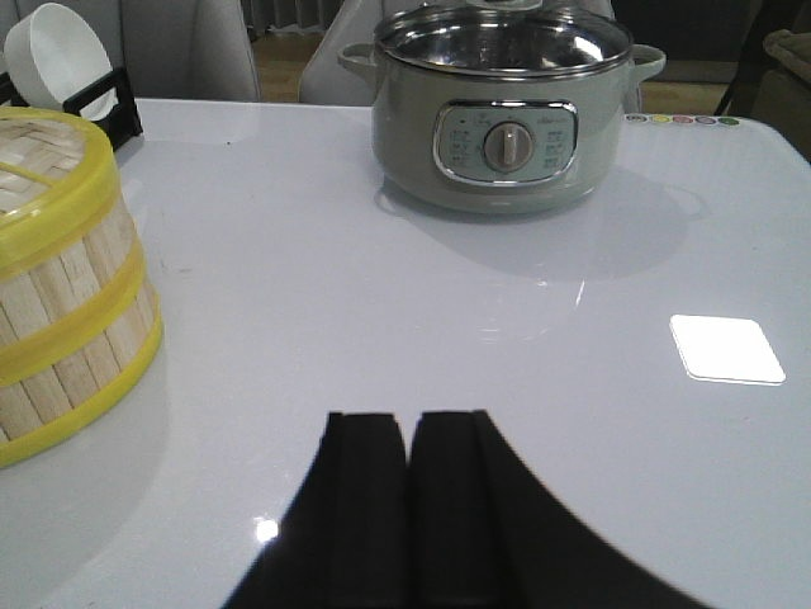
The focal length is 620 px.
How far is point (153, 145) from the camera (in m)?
0.730
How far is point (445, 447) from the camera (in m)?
0.101
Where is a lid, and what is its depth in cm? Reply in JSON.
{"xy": [465, 38], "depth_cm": 65.1}
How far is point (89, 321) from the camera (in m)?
0.368
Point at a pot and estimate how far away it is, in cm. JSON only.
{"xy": [497, 113], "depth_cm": 50.4}
